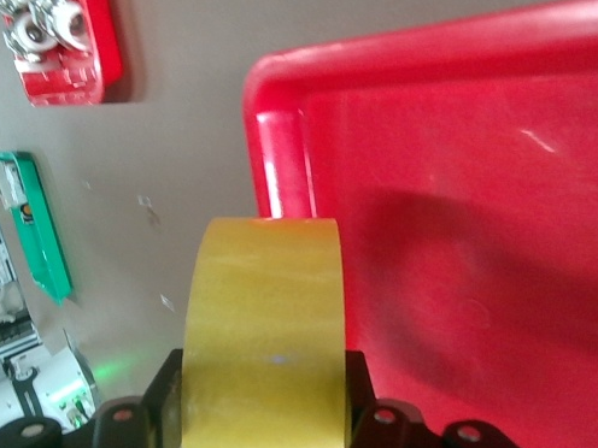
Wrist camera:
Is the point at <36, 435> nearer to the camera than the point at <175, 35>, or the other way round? It looks like the point at <36, 435> is nearer.
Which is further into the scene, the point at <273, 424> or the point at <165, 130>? Looks like the point at <165, 130>.
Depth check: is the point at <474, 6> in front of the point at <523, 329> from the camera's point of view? yes
